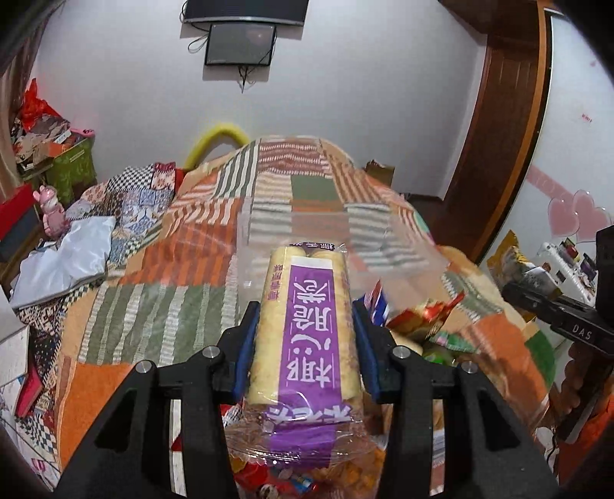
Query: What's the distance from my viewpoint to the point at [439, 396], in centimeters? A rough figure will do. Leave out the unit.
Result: 6
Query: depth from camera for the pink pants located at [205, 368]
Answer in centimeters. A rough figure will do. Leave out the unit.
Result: pink pants not visible
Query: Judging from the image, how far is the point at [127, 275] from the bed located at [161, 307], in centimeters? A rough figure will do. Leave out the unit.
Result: 10
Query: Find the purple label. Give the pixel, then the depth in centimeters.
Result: [307, 326], 9 centimeters
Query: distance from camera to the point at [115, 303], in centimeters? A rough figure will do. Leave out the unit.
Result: 23
